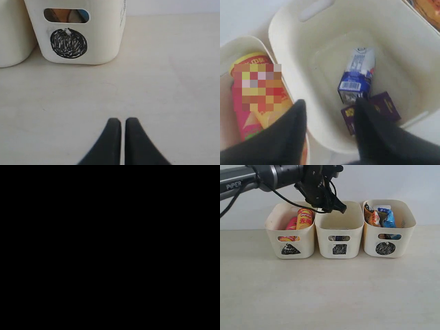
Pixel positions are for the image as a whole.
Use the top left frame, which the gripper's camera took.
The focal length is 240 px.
camera to the table @ (191, 85) distance pls
In cm, please.
Answer: roughly 41.6 cm
camera to the spot at (32, 38) distance pls
In cm, please.
Answer: roughly 50.9 cm
camera to the spot at (141, 91) distance pls
In cm, please.
Answer: roughly 41.0 cm
camera to the spot at (194, 151) distance pls
In cm, please.
Answer: roughly 31.3 cm
camera to the spot at (119, 46) distance pls
In cm, please.
Answer: roughly 50.8 cm
camera to the spot at (17, 33) distance pls
In cm, please.
Answer: roughly 46.1 cm
Which of the spot at (106, 95) and the spot at (89, 155) is at the greater distance from the camera?
Answer: the spot at (106, 95)
